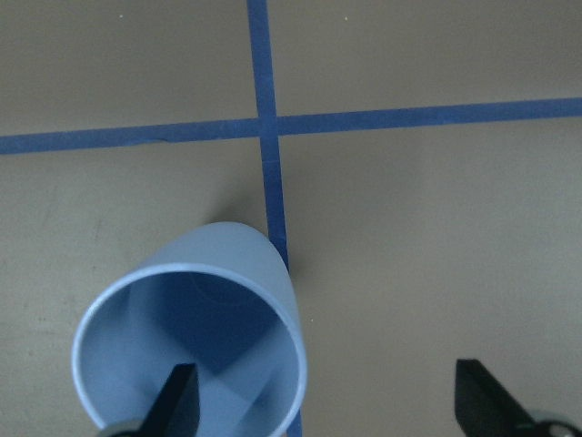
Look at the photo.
(1) Give the depth of pixel x=535, y=147 relative to the camera.
Solution: 226 millimeters
(2) Give the depth of pixel x=566, y=127 relative to the camera.
Solution: 223 millimeters
(3) Give the depth of pixel x=532, y=21 relative to the camera.
Solution: 210 millimeters
(4) Give the depth of pixel x=268, y=41 relative to the camera.
Solution: 212 millimeters
